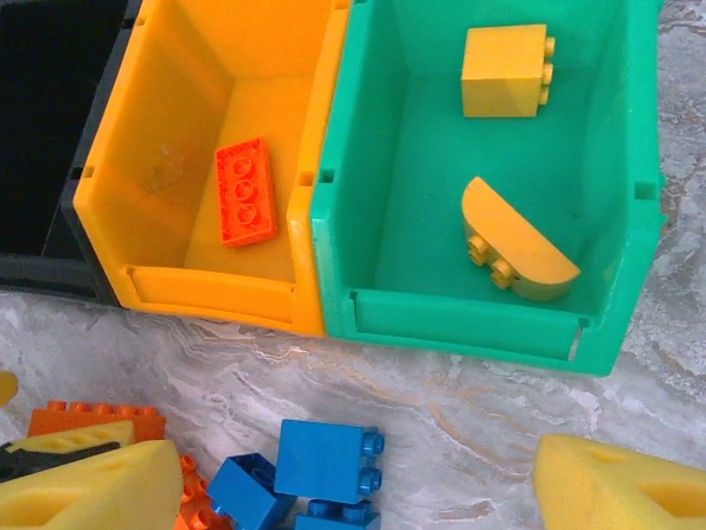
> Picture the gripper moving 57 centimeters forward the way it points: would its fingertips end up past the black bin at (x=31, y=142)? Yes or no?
yes
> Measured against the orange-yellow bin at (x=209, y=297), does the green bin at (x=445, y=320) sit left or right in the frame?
right
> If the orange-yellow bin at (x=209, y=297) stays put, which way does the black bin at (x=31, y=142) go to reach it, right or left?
right
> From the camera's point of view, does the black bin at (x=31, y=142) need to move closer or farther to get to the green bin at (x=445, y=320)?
closer
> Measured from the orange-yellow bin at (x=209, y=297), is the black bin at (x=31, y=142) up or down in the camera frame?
up
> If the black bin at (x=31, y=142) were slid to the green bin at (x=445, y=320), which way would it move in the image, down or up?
down
